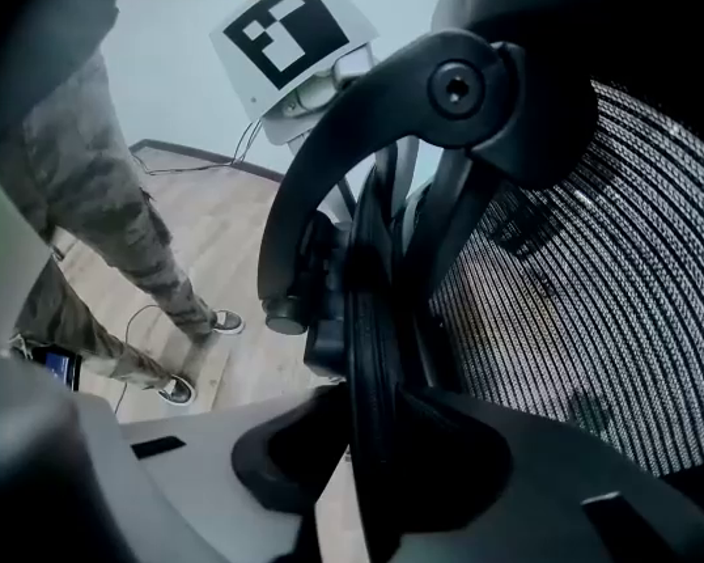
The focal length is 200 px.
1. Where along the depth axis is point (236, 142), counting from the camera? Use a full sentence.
In this image, the depth of point (236, 142) is roughly 136.1 cm.
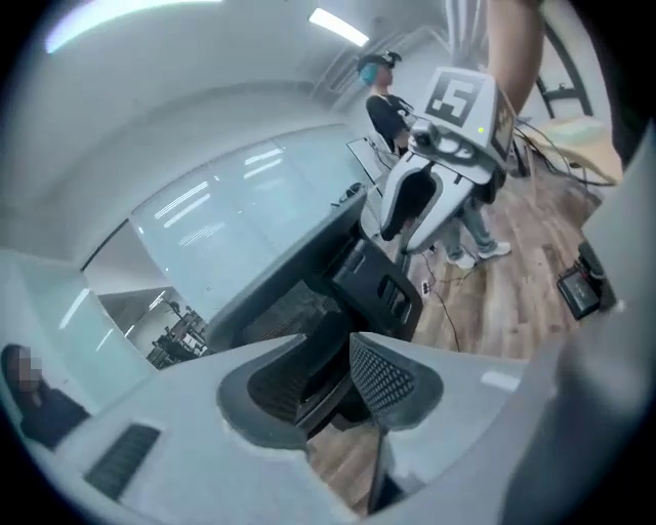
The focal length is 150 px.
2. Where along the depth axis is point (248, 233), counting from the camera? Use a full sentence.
In this image, the depth of point (248, 233) is roughly 161.5 cm.
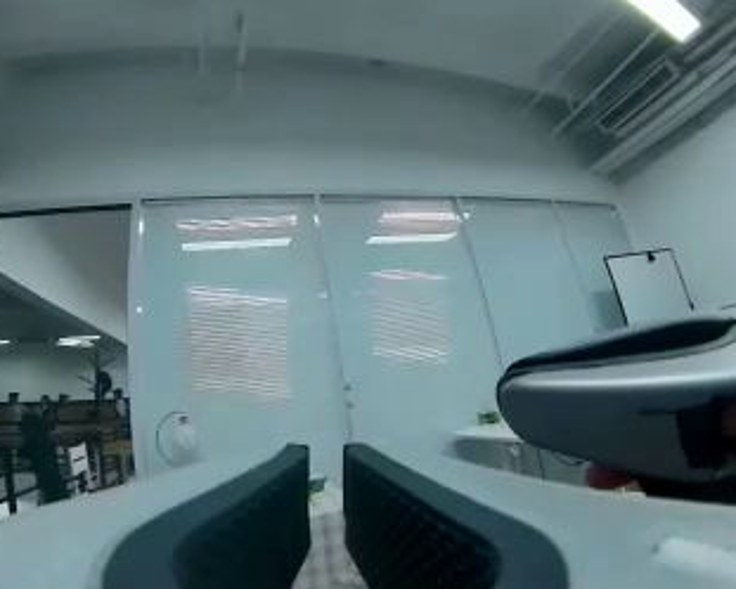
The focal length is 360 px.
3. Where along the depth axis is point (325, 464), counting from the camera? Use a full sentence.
In this image, the depth of point (325, 464) is roughly 171.4 cm.
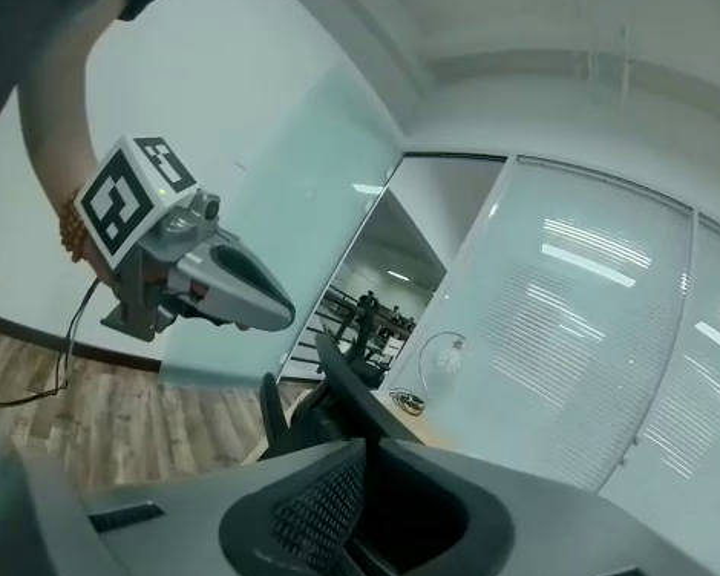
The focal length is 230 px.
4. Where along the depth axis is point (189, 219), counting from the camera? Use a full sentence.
In this image, the depth of point (189, 219) is roughly 17.2 cm.
